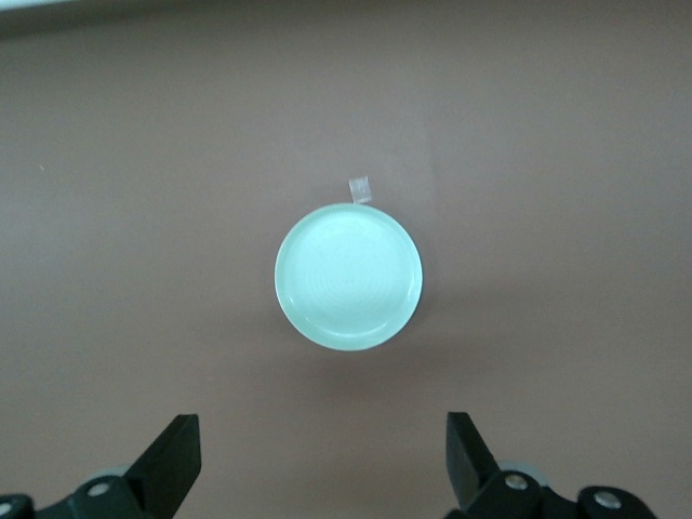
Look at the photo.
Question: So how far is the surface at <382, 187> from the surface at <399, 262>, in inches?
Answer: About 3.8 inches

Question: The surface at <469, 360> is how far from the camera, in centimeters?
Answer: About 53.5 centimeters

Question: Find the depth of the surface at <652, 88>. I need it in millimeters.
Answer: About 489 millimeters

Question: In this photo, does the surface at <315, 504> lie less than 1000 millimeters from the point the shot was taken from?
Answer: Yep

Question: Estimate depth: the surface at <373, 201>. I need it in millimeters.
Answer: About 526 millimeters

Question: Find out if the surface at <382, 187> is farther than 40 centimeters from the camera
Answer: Yep

